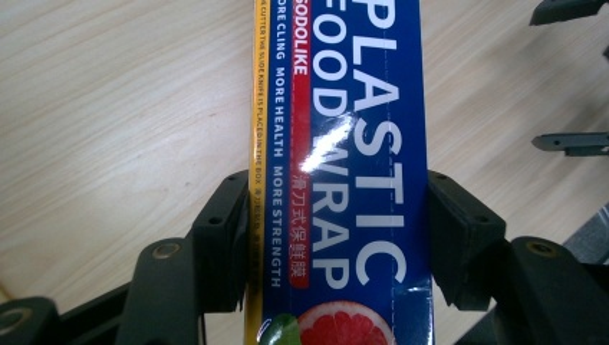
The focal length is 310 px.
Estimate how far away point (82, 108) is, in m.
0.200
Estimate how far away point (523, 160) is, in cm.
27.9
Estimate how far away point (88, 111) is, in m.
0.201
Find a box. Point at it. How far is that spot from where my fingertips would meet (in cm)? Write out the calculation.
Where the fingertips would meet: at (331, 193), depth ≈ 11.4 cm
Box: at (345, 166), depth ≈ 9.2 cm
Forward = object depth - fingertip depth = 9.2 - 11.4 = -2.2 cm
Right of the fingertips ≈ 0.2 cm
Down from the fingertips ≈ -0.9 cm
Distance = sqrt(forward^2 + right^2 + down^2) = sqrt((-2.2)^2 + 0.2^2 + (-0.9)^2) = 2.4 cm
